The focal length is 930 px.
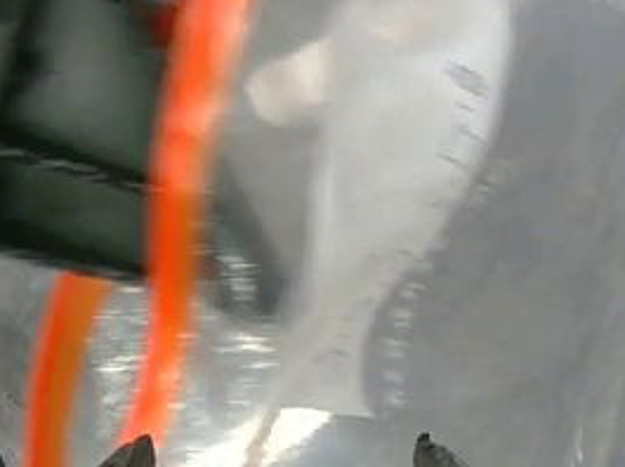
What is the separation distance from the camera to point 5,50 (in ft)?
0.615

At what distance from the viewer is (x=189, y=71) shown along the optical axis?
19.8 centimetres

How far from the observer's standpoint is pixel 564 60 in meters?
0.440

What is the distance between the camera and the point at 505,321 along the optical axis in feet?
1.353

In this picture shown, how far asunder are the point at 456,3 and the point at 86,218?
100 millimetres

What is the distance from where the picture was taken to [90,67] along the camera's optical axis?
0.665ft

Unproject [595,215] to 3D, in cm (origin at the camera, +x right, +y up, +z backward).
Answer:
(12.6, 0.7, -41.7)

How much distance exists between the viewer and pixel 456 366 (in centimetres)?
41.2

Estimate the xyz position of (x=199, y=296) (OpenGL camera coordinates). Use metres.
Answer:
(-0.028, -0.016, -0.225)

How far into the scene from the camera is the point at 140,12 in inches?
7.73

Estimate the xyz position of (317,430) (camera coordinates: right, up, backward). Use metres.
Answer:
(0.002, -0.091, -0.418)

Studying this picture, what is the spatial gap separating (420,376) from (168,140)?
238 millimetres

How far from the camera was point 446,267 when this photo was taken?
0.426 metres

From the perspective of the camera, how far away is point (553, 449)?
0.392 meters

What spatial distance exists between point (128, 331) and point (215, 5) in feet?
0.943
